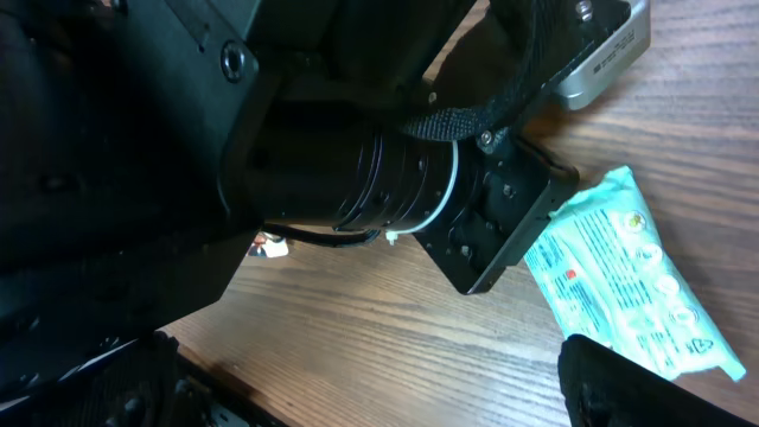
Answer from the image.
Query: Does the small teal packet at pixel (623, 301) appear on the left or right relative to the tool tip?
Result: right
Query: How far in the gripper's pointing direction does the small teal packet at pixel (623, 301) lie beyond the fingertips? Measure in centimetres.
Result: 10.8
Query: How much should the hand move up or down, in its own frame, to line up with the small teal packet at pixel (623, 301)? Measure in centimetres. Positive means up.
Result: -6.7
